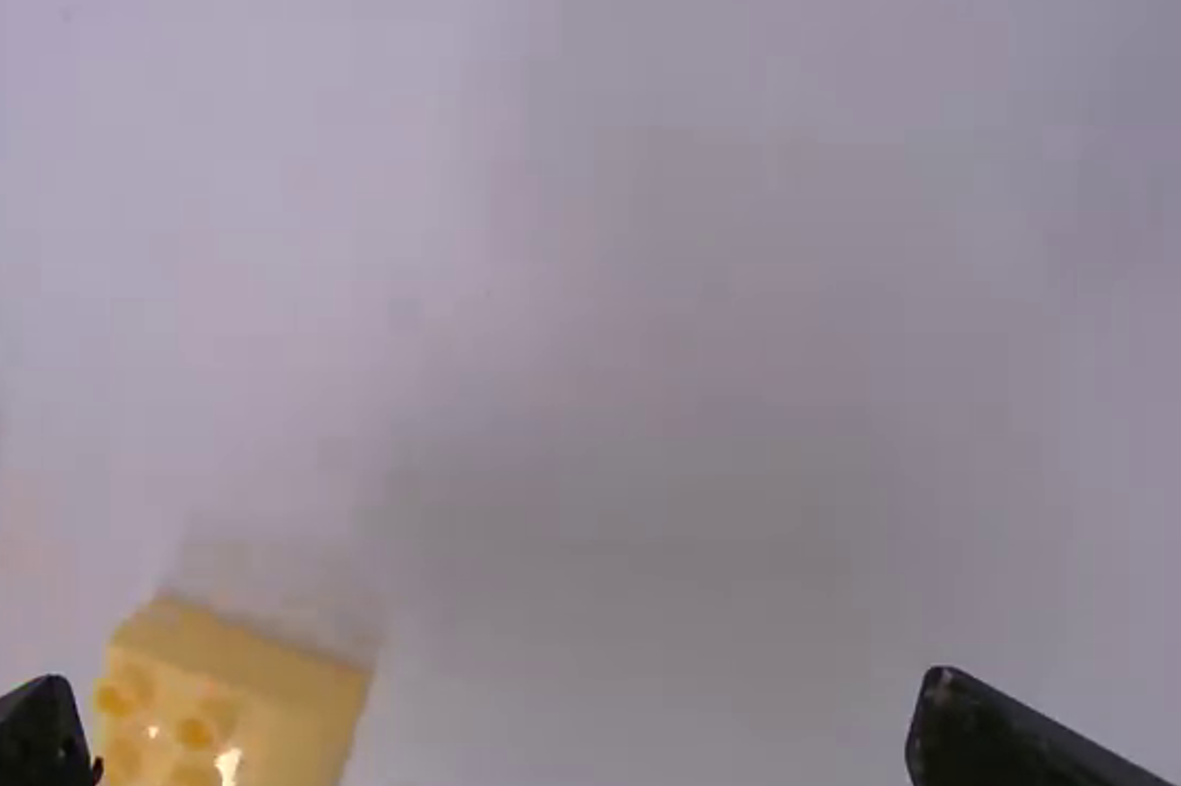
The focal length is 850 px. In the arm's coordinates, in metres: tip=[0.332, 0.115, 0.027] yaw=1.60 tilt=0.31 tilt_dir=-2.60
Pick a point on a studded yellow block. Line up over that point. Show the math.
Studded yellow block: at (223, 724)
Going straight down, the gripper lands at: (553, 535)
Error right in the picture ≈ -0.057 m
Error up in the picture ≈ -0.030 m
Picture right, in the arm's axes = (cos(yaw), sin(yaw)) = (cos(1.60), sin(1.60)) = (-0.029, 1.000)
Picture up, in the arm's axes = (-sin(yaw), cos(yaw)) = (-1.000, -0.029)
Move = error right × picture right + error up × picture up = -0.057 × (-0.029, 1.000) + (-0.030) × (-1.000, -0.029) = (0.032, -0.056) m
Target = tip + move = (0.332, 0.115) + (0.032, -0.056) = (0.364, 0.059) m
Distance to move = √(0.032² + (-0.056)²) = 0.064 m
Already lined up (within 0.02 m)? 0.064 ≥ 0.02, so no
